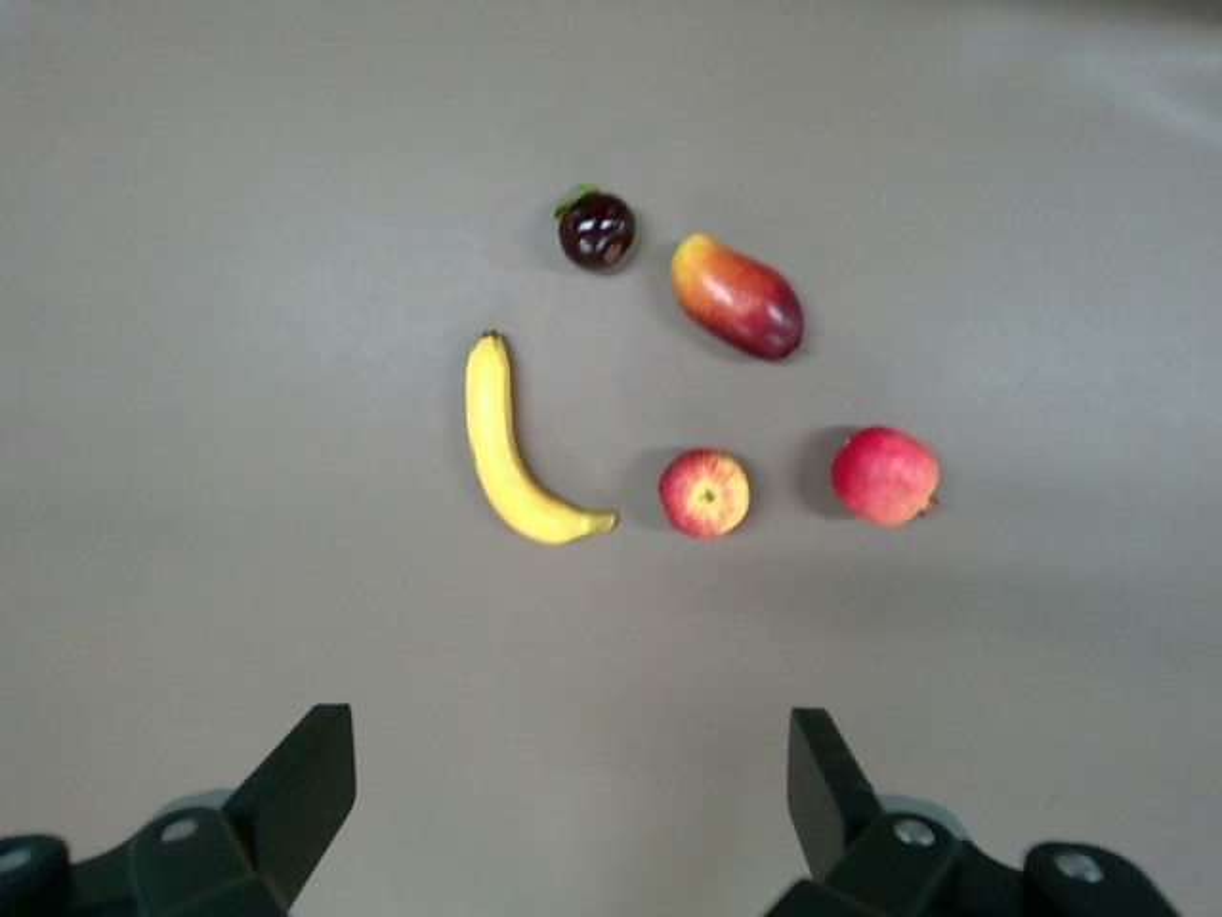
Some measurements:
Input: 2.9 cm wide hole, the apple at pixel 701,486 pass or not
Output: No.
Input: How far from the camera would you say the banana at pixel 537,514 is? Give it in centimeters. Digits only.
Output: 61.4
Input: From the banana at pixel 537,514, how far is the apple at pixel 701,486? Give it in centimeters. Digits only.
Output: 13.9
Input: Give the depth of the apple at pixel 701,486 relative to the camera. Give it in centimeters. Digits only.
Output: 57.6
